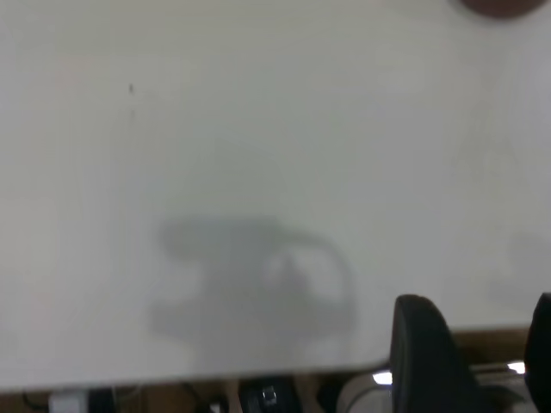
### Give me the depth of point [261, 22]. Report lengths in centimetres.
The distance between the lens and point [261, 22] is 45.3 cm.

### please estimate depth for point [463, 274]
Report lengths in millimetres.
Point [463, 274] sits 437 mm from the camera.

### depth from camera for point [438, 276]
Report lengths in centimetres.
The range from the camera to point [438, 276] is 43.7 cm.

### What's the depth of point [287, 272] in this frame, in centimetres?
Point [287, 272] lies at roughly 43.7 cm from the camera.

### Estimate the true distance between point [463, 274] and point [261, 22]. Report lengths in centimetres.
From point [463, 274] to point [261, 22] it is 27.2 cm.

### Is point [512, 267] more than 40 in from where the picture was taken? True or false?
false

